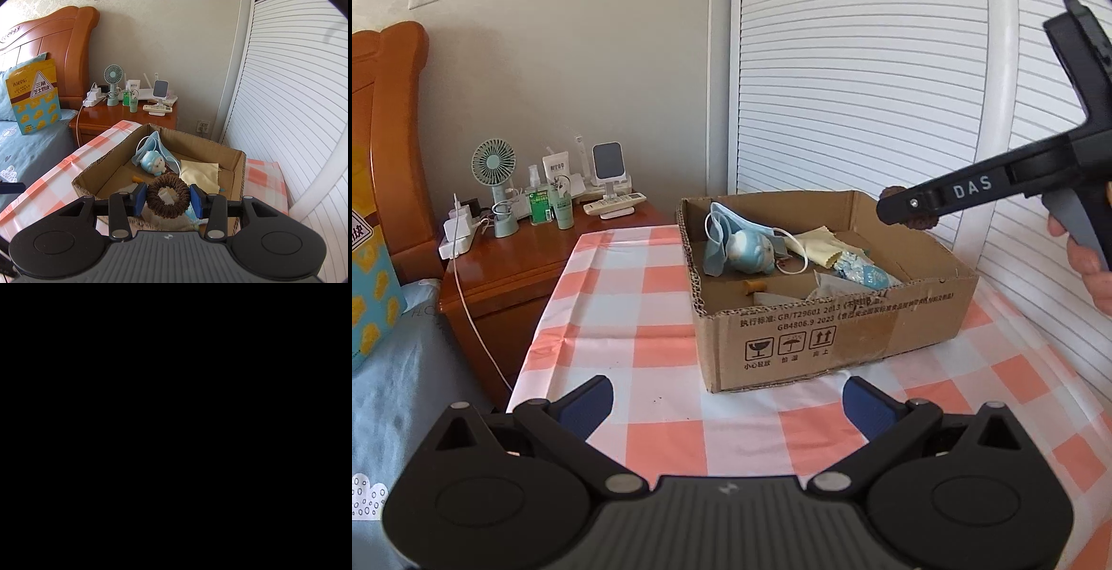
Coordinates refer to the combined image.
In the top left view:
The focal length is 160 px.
**Is the distance from the camera to the spot at pixel (209, 68) greater than the distance to the spot at pixel (258, 152)? Return a boolean.**
True

**Give me the range from the camera to the spot at pixel (289, 111). In meters, please.**
0.398 m.

**In terms of distance to the camera, which is greater: the spot at pixel (117, 213) or the spot at pixel (304, 166)?**
The spot at pixel (304, 166).

**how far between the spot at pixel (258, 152) and the spot at pixel (98, 149)
In meters, please.**
0.578 m.

**Tell me the distance from the camera to the spot at pixel (98, 149). In meters, please.**
0.416 m.

**What is the depth value of the spot at pixel (120, 127), in meters?**
0.513 m.

